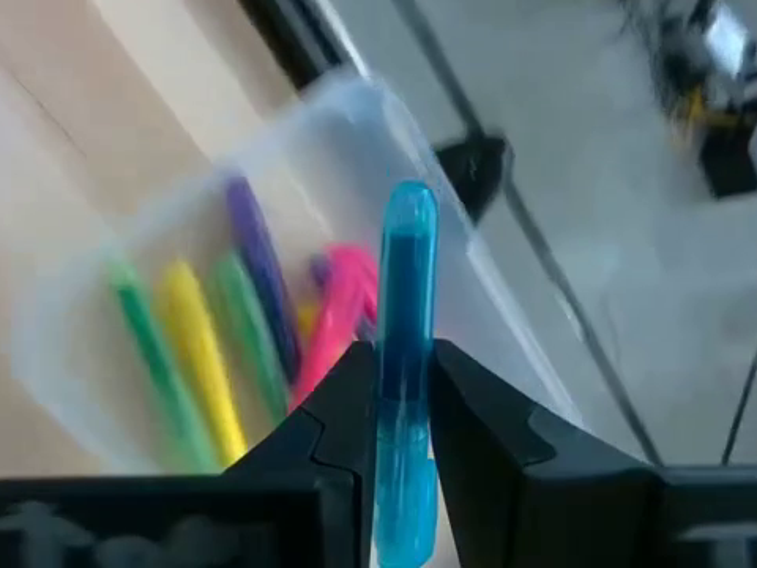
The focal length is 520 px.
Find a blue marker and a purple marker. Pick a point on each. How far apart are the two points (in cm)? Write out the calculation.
Blue marker: pixel (404, 474), depth ~ 10.0 cm
Purple marker: pixel (249, 231), depth ~ 19.6 cm
Gap across the image ~ 7.6 cm
Depth gap = 19.6 - 10.0 = 9.6 cm
Straight-line distance = sqrt(gap across the image**2 + depth gap**2) = sqrt(7.6**2 + 9.6**2) = 12.2 cm
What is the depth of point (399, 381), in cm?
9.8
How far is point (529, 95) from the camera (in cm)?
176.1
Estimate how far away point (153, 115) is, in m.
0.180
